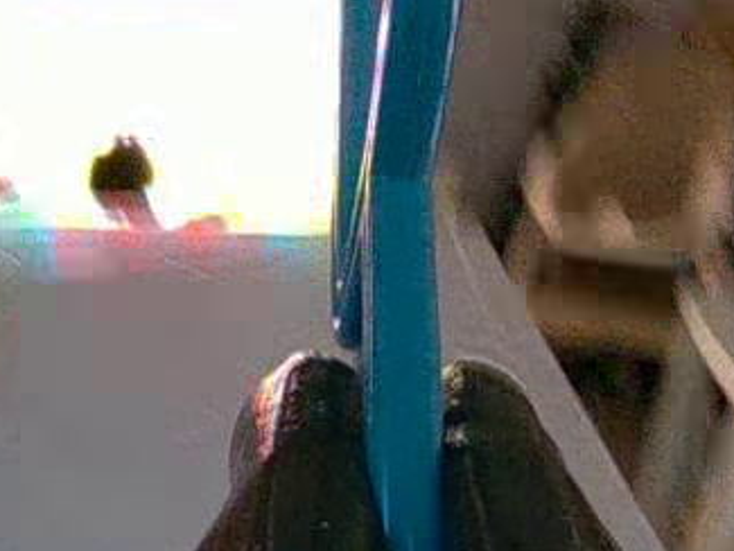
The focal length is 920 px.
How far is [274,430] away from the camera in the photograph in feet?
0.256

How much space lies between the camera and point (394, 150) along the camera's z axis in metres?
0.088

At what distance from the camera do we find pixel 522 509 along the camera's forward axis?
68 mm

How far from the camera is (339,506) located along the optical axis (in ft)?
0.222

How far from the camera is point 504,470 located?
0.072 m

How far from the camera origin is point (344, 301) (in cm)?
10.7

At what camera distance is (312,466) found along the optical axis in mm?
72

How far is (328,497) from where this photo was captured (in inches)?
2.69

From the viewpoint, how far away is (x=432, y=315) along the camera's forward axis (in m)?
0.082
